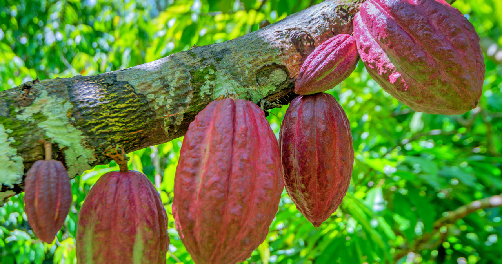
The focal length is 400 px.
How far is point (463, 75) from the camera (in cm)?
40.3
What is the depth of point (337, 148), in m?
0.45
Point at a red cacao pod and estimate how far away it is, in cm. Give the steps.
Position in the image: (316, 154)
Edges: (315, 93), (318, 226)
Size in pixels = √((318 − 315)² + (226 − 93)²) = 133 px
True size ≈ 15.0 cm
Depth = focal length × true size ÷ size in pixels = 400 × 15.0 ÷ 133 = 45.1 cm
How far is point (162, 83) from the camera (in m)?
0.48
